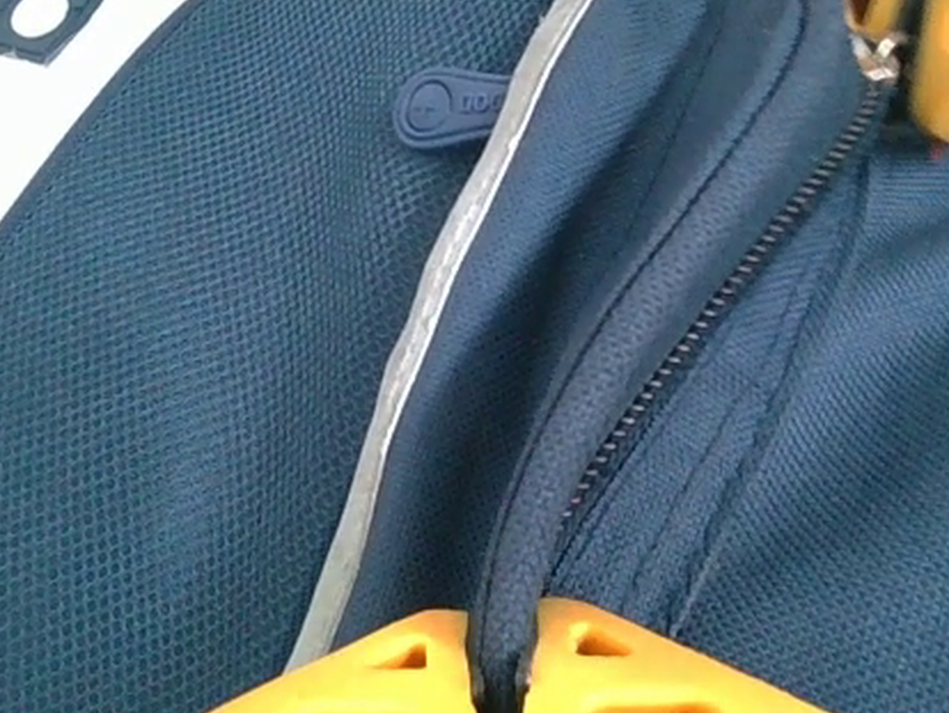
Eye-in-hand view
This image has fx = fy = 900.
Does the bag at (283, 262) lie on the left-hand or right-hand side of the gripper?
Left

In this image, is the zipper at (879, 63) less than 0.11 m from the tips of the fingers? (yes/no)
Yes

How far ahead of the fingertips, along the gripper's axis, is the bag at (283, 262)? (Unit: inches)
Roughly 2.2 in

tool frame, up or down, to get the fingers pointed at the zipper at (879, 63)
Up

